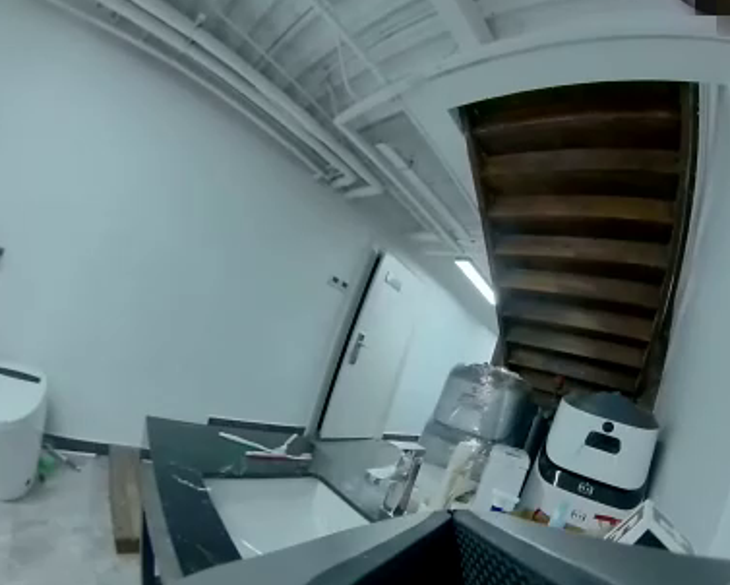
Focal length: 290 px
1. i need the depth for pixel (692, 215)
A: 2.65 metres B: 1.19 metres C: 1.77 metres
B: 1.19 metres
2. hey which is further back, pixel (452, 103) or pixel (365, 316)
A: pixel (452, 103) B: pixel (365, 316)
B: pixel (365, 316)
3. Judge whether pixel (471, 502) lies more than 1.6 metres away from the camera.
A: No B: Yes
A: No
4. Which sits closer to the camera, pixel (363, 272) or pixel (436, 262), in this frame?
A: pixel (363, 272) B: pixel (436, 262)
A: pixel (363, 272)
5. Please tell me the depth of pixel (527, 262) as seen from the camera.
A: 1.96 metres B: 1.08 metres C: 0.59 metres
A: 1.96 metres
